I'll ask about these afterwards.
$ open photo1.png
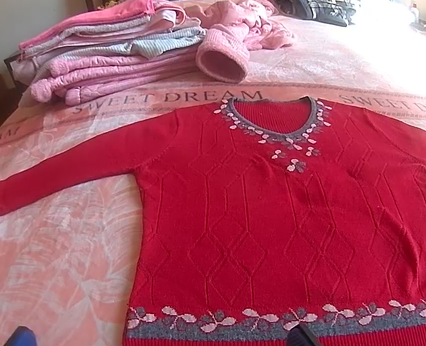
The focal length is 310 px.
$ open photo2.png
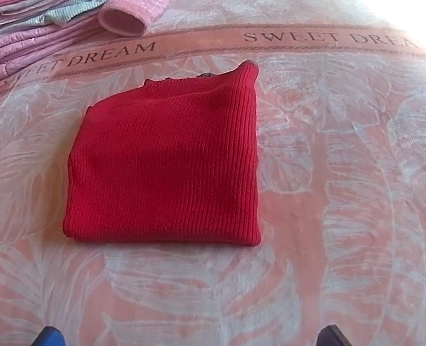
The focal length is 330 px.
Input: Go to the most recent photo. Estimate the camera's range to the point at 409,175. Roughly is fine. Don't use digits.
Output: Thirty-four centimetres
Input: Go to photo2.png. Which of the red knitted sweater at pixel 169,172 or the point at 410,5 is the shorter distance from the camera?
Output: The red knitted sweater at pixel 169,172
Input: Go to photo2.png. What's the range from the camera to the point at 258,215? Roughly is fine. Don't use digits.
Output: Thirty-three centimetres
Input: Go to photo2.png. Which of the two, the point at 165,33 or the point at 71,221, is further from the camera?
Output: The point at 165,33
